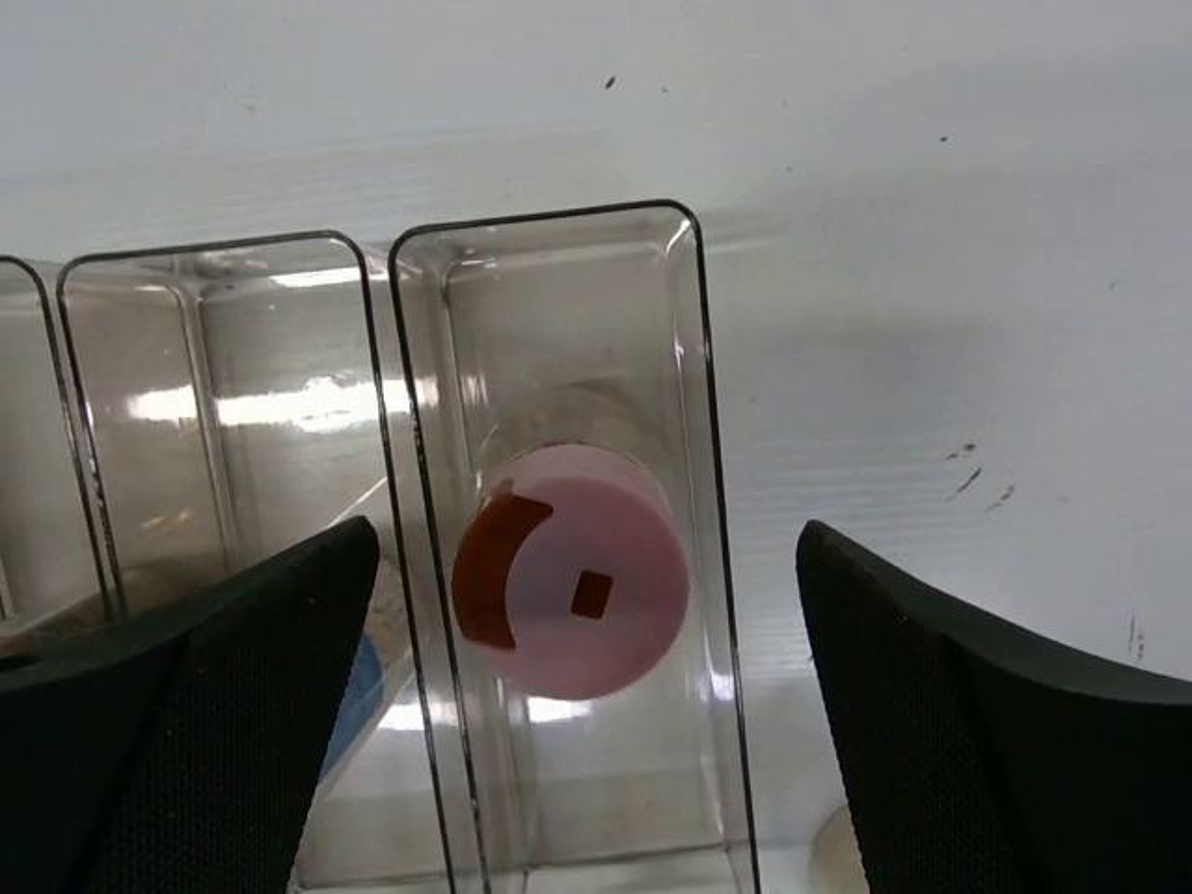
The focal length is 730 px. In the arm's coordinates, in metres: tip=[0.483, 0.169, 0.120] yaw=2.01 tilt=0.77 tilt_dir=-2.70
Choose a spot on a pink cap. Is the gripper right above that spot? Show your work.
Pink cap: at (570, 596)
Going straight down, the gripper lands at: (583, 535)
Error right in the image ≈ -0.002 m
Error up in the image ≈ -0.010 m
Image right, in the arm's axes = (cos(yaw), sin(yaw)) = (cos(2.01), sin(2.01)) = (-0.425, 0.905)
Image up, in the arm's axes = (-sin(yaw), cos(yaw)) = (-0.905, -0.425)
Move = error right · image right + error up · image up = -0.002 · (-0.425, 0.905) + (-0.010) · (-0.905, -0.425) = (0.010, 0.002) m
Goal = tip + move = (0.483, 0.169) + (0.010, 0.002) = (0.493, 0.171) m
Length of the move = √(0.010² + 0.002²) = 0.010 m
Lined up (within 0.02 m)? 0.010 < 0.02, so yes
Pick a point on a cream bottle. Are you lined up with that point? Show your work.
Cream bottle: at (839, 861)
Going straight down, the gripper lands at: (583, 535)
Error right in the image ≈ 0.090 m
Error up in the image ≈ -0.149 m
Image right, in the arm's axes = (cos(yaw), sin(yaw)) = (cos(2.01), sin(2.01)) = (-0.425, 0.905)
Image up, in the arm's axes = (-sin(yaw), cos(yaw)) = (-0.905, -0.425)
Move = error right · image right + error up · image up = 0.090 · (-0.425, 0.905) + (-0.149) · (-0.905, -0.425) = (0.097, 0.145) m
Goal = tip + move = (0.483, 0.169) + (0.097, 0.145) = (0.580, 0.314) m
Length of the move = √(0.097² + 0.145²) = 0.174 m
Lined up (within 0.02 m)? 0.174 ≥ 0.02, so no
